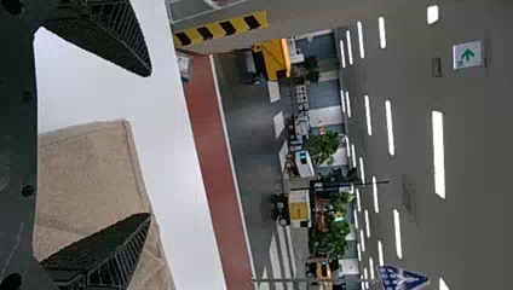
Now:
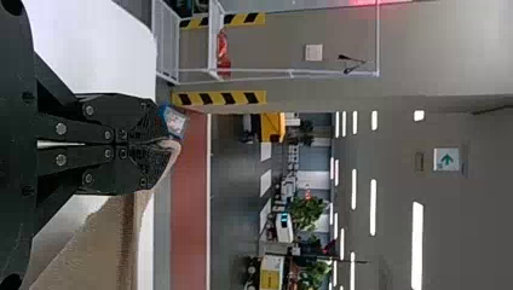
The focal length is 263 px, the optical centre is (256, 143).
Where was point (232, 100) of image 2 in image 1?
[233, 29]
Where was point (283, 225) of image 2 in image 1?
[303, 161]
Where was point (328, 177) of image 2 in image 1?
[340, 110]
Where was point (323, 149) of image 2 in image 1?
[331, 83]
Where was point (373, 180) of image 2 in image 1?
[387, 101]
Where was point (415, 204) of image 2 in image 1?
[434, 114]
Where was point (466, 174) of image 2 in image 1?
[489, 67]
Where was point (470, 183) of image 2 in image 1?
[494, 74]
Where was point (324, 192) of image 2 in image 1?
[338, 126]
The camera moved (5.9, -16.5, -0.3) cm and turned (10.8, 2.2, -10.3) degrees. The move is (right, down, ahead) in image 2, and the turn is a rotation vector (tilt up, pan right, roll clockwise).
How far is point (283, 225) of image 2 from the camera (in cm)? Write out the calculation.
In image 1: (303, 161)
Lens distortion: small
Without the rotation = (303, 161) rotated by (-10.8, -2.2, 10.3) degrees = (285, 219)
Shift in y = 219 − 225 = -6 px, too small to triangulate
Estimated depth ≈ 732.2 cm
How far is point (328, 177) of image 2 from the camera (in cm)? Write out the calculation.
In image 1: (340, 110)
Lens distortion: small
Without the rotation = (340, 110) rotated by (-10.8, -2.2, 10.3) degrees = (329, 174)
Shift in y = 174 − 177 = -3 px, too small to triangulate
Estimated depth ≈ 1428.5 cm
